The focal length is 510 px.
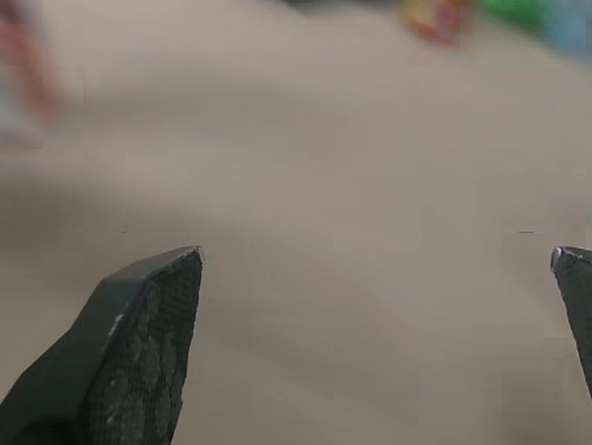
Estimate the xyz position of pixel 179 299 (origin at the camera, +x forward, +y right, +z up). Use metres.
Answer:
(0.089, -0.020, -0.013)

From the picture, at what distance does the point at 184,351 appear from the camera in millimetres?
90

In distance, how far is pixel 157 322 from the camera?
7.7cm

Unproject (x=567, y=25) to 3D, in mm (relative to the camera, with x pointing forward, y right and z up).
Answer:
(446, 251, 182)

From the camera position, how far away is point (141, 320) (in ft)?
0.24

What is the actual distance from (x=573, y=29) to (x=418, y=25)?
5.61 inches

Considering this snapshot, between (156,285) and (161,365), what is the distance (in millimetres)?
12

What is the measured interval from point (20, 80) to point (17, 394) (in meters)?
0.28

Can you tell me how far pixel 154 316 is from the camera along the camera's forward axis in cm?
7.6

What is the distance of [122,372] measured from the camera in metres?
0.07

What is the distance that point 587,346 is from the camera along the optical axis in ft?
0.28

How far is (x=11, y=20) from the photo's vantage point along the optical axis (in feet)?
0.91

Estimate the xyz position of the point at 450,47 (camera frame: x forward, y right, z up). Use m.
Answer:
(0.439, 0.137, 0.155)

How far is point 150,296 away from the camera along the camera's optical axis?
0.07 metres

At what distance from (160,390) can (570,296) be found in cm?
7.5

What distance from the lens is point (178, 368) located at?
86mm
